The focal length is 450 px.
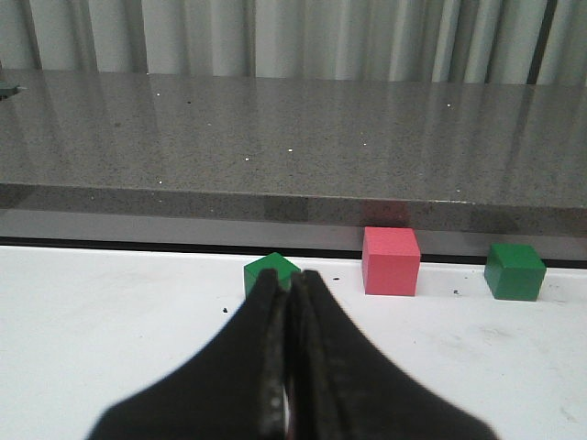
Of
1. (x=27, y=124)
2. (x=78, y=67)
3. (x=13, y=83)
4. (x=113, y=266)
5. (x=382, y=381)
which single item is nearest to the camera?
(x=382, y=381)

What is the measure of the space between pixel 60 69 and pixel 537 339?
1.211m

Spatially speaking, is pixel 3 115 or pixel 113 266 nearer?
pixel 113 266

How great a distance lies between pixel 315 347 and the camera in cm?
8.3

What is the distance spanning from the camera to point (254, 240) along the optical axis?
0.611 metres

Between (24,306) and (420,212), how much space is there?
0.485 m

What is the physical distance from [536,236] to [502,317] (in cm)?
12.7

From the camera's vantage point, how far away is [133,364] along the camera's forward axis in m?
0.450

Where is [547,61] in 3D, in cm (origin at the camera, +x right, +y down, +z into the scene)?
(59.8, -32.6, 107.3)

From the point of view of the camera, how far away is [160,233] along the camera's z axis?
2.016 feet

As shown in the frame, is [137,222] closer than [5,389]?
No

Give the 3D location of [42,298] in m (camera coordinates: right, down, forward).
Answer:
(-0.297, 0.116, 0.535)

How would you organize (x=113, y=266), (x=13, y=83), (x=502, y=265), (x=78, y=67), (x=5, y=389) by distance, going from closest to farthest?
(x=5, y=389)
(x=502, y=265)
(x=113, y=266)
(x=13, y=83)
(x=78, y=67)

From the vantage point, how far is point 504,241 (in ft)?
1.904

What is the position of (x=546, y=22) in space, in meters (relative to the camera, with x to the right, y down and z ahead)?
(0.581, -0.409, 1.046)

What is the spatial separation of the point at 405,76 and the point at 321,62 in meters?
0.212

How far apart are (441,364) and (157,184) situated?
401 mm

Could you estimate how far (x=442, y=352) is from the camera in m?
0.468

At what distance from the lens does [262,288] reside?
0.355 ft

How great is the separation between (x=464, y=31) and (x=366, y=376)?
45.84 inches

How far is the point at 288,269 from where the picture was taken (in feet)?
1.673

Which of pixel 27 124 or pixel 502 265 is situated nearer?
pixel 502 265

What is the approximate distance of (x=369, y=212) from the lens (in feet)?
1.884
